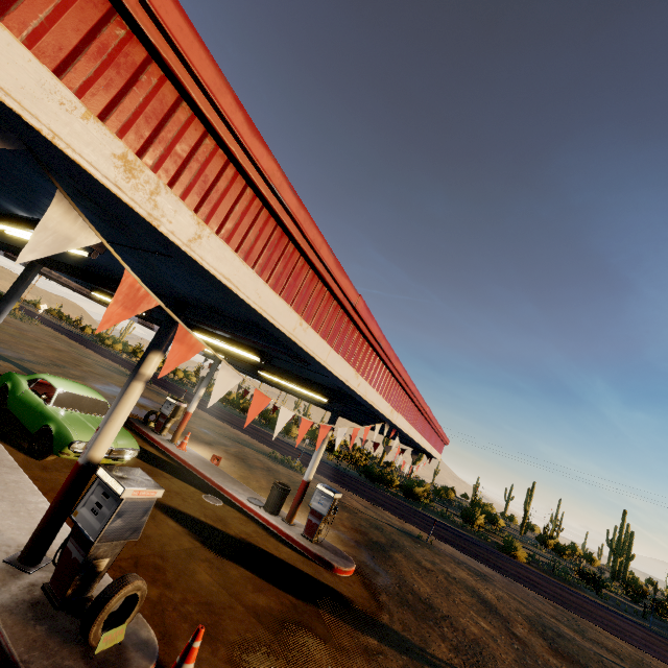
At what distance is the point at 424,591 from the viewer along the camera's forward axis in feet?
34.4

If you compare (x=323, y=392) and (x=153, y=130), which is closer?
(x=153, y=130)

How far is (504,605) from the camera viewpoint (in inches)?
478

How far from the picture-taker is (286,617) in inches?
249

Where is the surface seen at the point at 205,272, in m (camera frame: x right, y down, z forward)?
(-0.78, -0.37, 2.02)

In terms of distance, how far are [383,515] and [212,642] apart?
49.4 feet

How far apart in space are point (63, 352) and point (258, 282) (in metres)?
33.4

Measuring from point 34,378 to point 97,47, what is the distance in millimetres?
11442

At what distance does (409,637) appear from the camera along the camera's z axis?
7602 millimetres

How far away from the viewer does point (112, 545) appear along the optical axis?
14.4ft

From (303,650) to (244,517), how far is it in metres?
5.01

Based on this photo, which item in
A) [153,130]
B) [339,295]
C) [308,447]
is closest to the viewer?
[153,130]

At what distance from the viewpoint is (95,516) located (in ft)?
14.1

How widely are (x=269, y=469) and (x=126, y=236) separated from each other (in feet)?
54.0

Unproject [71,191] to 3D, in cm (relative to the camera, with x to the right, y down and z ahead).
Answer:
(-211, -115, 269)

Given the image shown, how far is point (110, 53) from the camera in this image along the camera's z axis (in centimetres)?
134

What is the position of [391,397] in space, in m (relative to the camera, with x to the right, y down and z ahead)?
(0.96, 1.04, 5.52)

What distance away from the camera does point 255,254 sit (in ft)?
7.36

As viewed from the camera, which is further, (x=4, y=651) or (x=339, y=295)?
(x=4, y=651)

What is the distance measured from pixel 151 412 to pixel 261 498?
651 centimetres

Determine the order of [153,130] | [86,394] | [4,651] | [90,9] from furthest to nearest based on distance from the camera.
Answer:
[86,394] → [4,651] → [153,130] → [90,9]

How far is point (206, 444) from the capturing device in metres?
16.9

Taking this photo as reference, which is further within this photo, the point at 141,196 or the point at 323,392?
the point at 323,392
